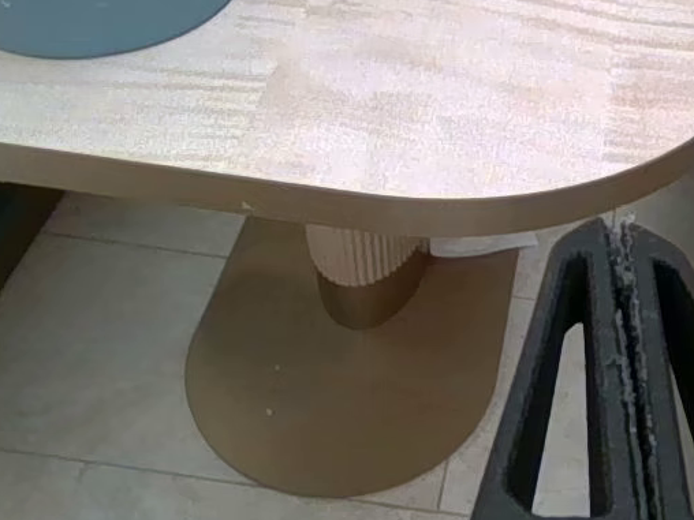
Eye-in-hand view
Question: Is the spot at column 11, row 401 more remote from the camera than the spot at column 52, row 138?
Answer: Yes

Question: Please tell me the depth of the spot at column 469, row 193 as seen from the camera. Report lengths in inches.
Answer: Approx. 12.5 inches

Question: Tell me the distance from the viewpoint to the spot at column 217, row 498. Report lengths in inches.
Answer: Approx. 40.2 inches

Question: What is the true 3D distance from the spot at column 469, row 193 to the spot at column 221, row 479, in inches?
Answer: Approx. 31.1 inches

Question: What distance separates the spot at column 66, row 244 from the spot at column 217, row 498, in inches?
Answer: Approx. 18.1 inches

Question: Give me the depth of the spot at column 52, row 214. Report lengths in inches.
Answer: Approx. 52.6 inches

